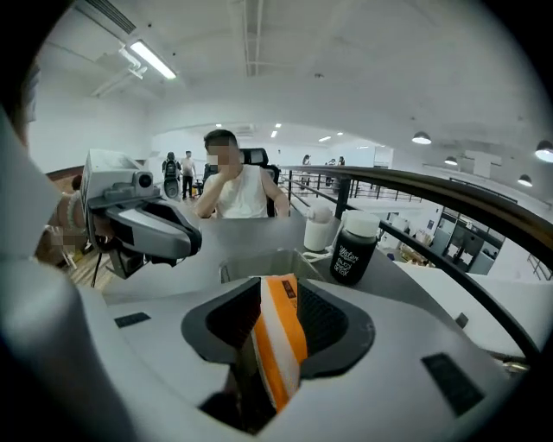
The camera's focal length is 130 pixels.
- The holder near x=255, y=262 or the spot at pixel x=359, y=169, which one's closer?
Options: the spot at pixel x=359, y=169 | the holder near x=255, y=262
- the holder near x=255, y=262
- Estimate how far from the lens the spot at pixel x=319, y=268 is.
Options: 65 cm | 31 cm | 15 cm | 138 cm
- 31 cm
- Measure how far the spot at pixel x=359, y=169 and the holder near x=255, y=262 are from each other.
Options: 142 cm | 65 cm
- 65 cm
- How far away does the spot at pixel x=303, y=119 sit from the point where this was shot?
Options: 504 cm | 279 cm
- 279 cm
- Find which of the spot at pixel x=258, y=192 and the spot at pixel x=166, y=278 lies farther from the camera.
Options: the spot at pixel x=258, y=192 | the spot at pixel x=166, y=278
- the spot at pixel x=258, y=192
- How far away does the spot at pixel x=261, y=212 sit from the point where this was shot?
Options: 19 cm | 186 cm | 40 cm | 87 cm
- 87 cm
